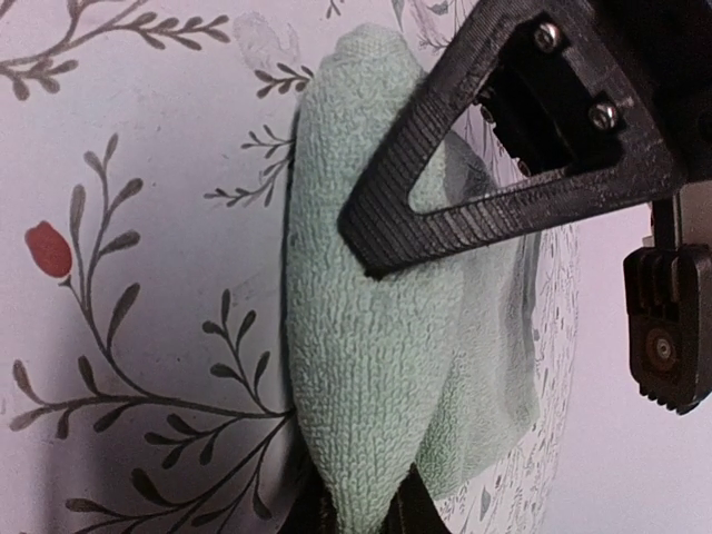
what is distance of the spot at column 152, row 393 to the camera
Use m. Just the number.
0.066
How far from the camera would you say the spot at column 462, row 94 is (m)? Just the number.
0.072
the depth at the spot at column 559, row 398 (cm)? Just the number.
41.1
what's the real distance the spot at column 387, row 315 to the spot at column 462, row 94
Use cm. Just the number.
5.0
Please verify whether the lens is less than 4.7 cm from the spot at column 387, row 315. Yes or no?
No.
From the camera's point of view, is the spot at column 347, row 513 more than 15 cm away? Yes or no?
No.
